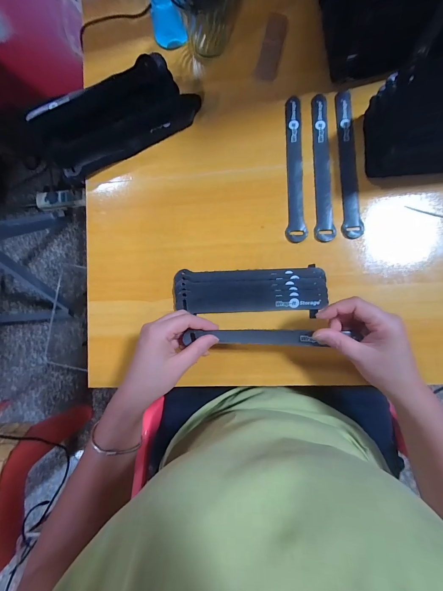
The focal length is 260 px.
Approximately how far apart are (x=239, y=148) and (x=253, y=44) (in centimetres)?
17.8

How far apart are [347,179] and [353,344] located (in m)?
0.231

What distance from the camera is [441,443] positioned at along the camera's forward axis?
256mm

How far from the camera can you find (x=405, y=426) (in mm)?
278

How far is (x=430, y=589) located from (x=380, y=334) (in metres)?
0.174

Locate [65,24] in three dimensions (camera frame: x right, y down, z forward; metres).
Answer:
(-0.297, -0.516, 0.496)

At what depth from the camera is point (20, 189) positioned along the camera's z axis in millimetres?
1030

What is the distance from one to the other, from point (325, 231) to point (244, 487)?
1.011 feet

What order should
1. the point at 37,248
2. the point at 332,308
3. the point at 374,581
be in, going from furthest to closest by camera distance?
the point at 37,248
the point at 332,308
the point at 374,581

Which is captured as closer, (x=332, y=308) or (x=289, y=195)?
(x=332, y=308)

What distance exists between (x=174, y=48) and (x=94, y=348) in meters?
0.483

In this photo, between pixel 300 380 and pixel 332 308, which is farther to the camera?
pixel 300 380

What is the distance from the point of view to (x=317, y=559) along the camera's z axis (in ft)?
0.538

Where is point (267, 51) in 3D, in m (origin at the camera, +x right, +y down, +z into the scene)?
(0.068, -0.364, 0.388)

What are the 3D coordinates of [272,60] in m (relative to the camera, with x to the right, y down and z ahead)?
(0.076, -0.351, 0.389)

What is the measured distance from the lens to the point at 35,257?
1.000 m

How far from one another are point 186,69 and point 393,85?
29.7cm

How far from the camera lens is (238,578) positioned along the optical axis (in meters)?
0.156

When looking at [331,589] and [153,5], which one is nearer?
[331,589]

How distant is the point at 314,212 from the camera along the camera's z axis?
1.178ft

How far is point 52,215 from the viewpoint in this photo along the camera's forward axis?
0.904 meters

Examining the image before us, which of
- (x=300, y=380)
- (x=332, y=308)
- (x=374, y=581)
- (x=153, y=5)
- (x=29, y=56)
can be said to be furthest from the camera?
(x=29, y=56)

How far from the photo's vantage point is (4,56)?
21.06 inches
